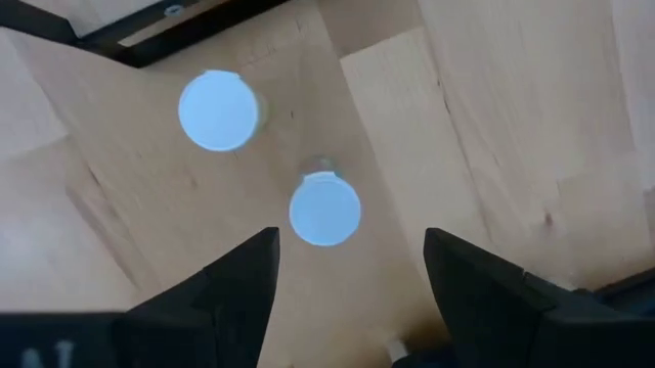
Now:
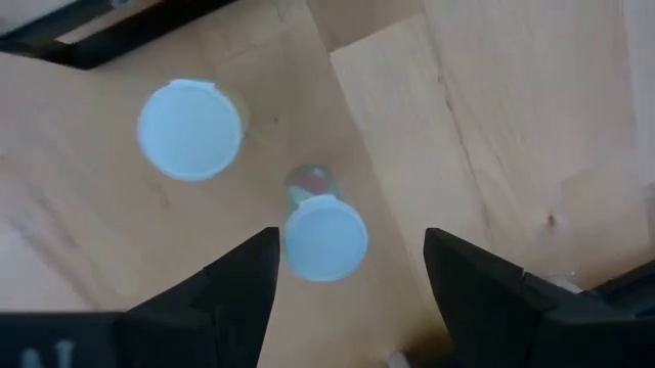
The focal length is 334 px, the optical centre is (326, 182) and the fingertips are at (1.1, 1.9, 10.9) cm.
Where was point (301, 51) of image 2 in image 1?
[315, 57]
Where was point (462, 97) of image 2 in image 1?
[459, 100]
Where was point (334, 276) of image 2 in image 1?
[333, 242]
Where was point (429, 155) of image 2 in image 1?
[428, 154]
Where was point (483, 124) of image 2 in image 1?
[480, 126]
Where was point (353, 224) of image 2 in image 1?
[350, 197]
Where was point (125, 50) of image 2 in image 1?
[170, 52]
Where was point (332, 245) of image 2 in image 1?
[330, 215]
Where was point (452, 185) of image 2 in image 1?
[451, 183]
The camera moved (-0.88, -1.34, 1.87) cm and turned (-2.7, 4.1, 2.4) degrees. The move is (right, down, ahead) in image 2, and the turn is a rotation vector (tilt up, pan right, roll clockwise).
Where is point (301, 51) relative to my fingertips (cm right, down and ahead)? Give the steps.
In image 1: (315, 57)
Lens distortion: small
Corrected for the turn = (315, 57) rotated by (2.7, -4.1, -2.4) degrees = (285, 39)
Parallax in x = 285 - 301 = -16 px
Pixels from centre = 285 - 326 = -41 px
Depth = (focal length * move right - pixels from centre * move ahead) / parallax = (334 * (-0.88) - (-41) * 1.87) / (-16) = (-293.92 - (-76.67)) / (-16) = -217.25 / (-16) = 13.6 cm
Right of the camera = (x - centre x) * depth / focal length = (301 - 326) * 13.6 / 334 = -1.0 cm
Down from the camera = (y - centre y) * depth / focal length = (51 - 182) * 13.6 / 334 = -5.3 cm
From the fingertips = (right, down, depth) - fingertips = (-1.0, -5.3, 13.6) - (1.1, 1.9, 10.9) = (-2.1, -7.2, 2.7) cm
Between the fingers? no
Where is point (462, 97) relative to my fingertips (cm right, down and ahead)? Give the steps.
In image 1: (459, 100)
Lens distortion: small
Corrected for the turn = (459, 100) rotated by (2.7, -4.1, -2.4) degrees = (430, 80)
Parallax in x = 430 - 462 = -32 px
Pixels from centre = 430 - 326 = 104 px
Depth = (focal length * move right - pixels from centre * move ahead) / parallax = (334 * (-0.88) - 104 * 1.87) / (-32) = (-293.92 - 194.48) / (-32) = -488.4 / (-32) = 15.3 cm
Right of the camera = (x - centre x) * depth / focal length = (462 - 326) * 15.3 / 334 = 6.2 cm
Down from the camera = (y - centre y) * depth / focal length = (97 - 182) * 15.3 / 334 = -3.9 cm
From the fingertips = (right, down, depth) - fingertips = (6.2, -3.9, 15.3) - (1.1, 1.9, 10.9) = (5.1, -5.8, 4.4) cm
Between the fingers? no
